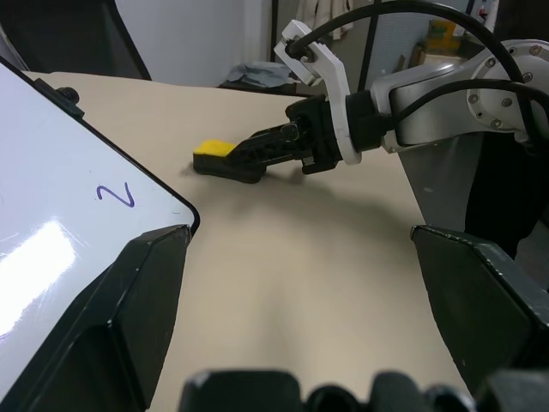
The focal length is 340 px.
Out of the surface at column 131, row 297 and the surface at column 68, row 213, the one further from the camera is the surface at column 68, row 213.
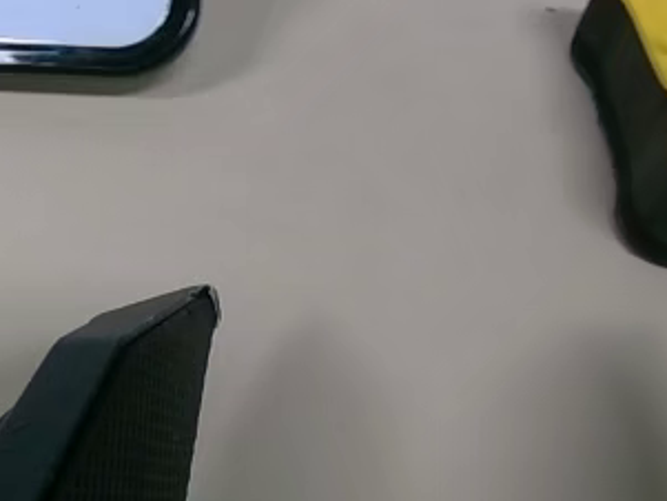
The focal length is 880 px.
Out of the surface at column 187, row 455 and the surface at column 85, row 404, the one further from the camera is the surface at column 187, row 455.
